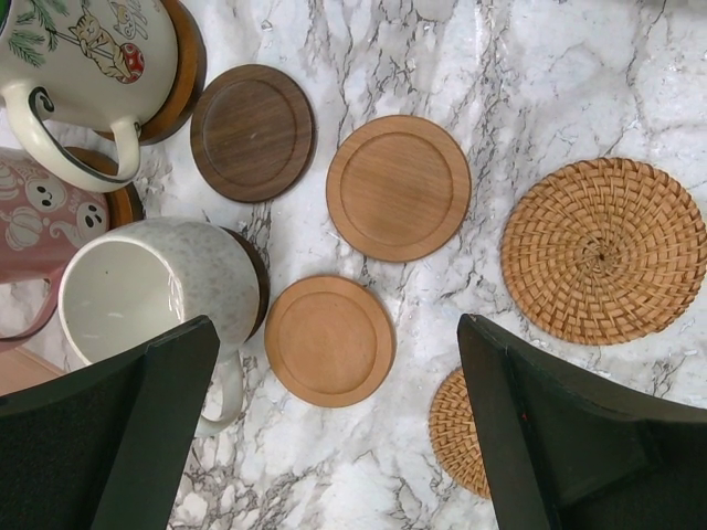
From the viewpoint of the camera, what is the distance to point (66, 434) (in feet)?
0.237

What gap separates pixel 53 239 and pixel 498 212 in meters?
0.275

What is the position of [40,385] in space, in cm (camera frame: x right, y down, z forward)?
(-6.4, 2.3, 8.7)

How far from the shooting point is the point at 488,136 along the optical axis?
257 mm

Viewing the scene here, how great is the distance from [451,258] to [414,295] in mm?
33

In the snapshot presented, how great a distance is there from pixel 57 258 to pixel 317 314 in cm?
17.3

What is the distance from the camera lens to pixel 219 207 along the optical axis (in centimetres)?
30.4

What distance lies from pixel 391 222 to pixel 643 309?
153mm

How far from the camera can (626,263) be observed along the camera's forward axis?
0.242 metres

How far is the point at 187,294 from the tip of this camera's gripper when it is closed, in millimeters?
100

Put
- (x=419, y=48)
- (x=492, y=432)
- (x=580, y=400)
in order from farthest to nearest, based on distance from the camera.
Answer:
(x=419, y=48) → (x=492, y=432) → (x=580, y=400)

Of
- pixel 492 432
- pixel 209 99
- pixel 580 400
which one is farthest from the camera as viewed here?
pixel 209 99

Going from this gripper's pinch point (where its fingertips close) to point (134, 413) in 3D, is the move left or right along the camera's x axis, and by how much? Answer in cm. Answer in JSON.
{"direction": "left", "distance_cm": 4.1}

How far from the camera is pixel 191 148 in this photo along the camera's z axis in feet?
0.975

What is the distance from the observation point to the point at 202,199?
1.004 ft

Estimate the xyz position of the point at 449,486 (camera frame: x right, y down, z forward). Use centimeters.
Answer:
(6.1, 14.3, 28.6)

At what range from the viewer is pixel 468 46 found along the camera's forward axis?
0.254 meters

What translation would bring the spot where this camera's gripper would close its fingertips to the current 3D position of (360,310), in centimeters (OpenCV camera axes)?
(0.9, 0.7, 13.2)

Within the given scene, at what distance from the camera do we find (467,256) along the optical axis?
0.268m

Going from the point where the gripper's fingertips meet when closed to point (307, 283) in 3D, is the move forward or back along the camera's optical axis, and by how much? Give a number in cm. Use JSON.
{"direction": "forward", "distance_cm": 13.8}

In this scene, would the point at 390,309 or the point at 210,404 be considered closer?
the point at 390,309

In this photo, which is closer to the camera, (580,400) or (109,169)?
(580,400)

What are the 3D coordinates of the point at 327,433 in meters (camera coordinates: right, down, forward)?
(-0.021, 0.114, 0.303)

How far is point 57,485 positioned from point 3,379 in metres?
0.334

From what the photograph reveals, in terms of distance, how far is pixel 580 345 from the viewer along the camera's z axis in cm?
25.7

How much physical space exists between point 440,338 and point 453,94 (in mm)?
150

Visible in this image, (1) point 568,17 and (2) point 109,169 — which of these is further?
(2) point 109,169
